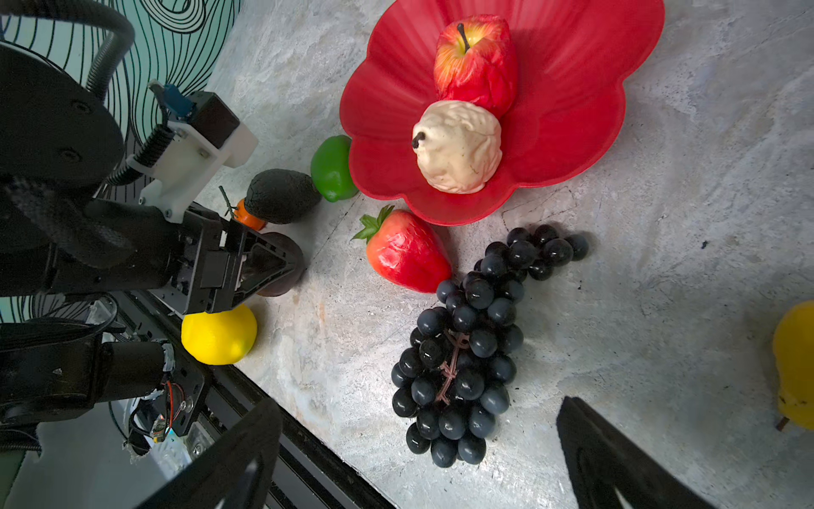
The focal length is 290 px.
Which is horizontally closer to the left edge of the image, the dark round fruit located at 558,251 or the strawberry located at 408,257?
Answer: The strawberry
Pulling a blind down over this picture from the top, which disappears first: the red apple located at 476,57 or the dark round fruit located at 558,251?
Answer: The red apple
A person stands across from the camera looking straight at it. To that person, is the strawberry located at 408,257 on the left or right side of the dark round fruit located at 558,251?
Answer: Right
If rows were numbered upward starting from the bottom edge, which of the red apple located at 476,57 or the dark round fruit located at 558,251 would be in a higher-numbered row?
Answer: The red apple
